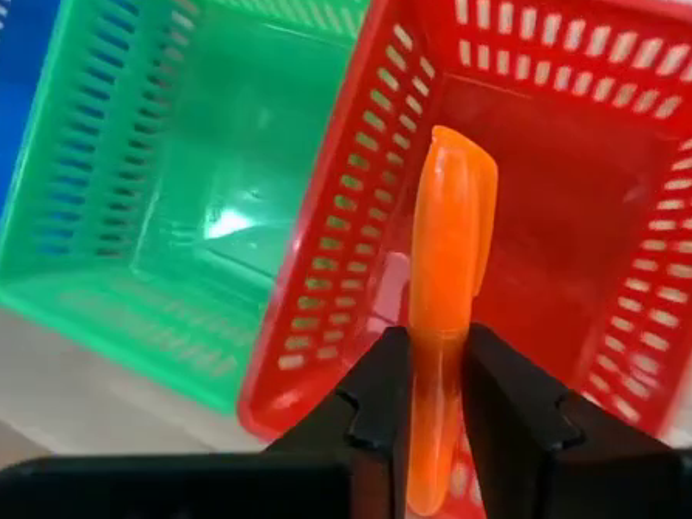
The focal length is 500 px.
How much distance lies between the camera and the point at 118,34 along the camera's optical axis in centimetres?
19.9

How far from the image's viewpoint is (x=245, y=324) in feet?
0.712

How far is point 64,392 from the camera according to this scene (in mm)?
262

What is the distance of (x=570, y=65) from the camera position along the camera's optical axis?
0.157 metres

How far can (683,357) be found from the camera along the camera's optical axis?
11.9cm

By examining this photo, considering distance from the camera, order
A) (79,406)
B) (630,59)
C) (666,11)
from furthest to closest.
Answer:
(79,406), (630,59), (666,11)

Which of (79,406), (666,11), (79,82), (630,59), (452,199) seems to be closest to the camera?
(452,199)

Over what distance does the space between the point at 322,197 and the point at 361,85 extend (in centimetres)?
3.4

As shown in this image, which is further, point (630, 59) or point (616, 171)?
point (616, 171)

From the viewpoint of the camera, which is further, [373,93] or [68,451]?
[68,451]

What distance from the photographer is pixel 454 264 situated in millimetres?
88

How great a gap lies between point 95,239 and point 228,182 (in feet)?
0.198

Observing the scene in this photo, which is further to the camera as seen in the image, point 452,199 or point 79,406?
point 79,406

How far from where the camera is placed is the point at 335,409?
0.069 m

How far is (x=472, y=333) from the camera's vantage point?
0.098 metres

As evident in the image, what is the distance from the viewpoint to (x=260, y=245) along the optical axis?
0.720ft

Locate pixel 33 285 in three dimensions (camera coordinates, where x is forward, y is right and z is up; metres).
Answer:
(0.200, -0.118, -0.010)

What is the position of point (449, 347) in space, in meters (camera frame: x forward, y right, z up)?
(0.093, 0.020, -0.016)

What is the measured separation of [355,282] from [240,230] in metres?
0.062

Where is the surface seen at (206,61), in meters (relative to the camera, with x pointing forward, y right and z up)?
(0.227, -0.061, 0.087)

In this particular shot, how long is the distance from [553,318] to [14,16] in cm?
29.2

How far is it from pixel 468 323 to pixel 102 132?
17.6cm

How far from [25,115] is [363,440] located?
27.8 centimetres
